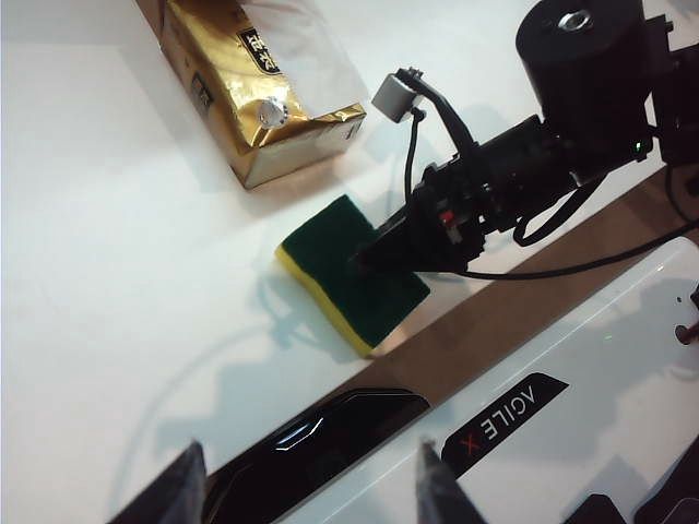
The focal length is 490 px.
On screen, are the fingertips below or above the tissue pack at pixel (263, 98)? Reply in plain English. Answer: In the shot, the fingertips are below the tissue pack at pixel (263, 98).
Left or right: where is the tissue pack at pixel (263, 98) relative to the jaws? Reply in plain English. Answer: With the gripper as reference, the tissue pack at pixel (263, 98) sits to the left.
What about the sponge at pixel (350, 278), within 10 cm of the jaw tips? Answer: nope
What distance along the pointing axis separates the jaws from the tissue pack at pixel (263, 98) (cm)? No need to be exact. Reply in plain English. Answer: The approach-axis offset between the TCP and the tissue pack at pixel (263, 98) is 29 cm.
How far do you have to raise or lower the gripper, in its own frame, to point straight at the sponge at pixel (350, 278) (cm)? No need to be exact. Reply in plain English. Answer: The up/down move of the end effector in its own frame that lines it up with the sponge at pixel (350, 278) is 11 cm down.
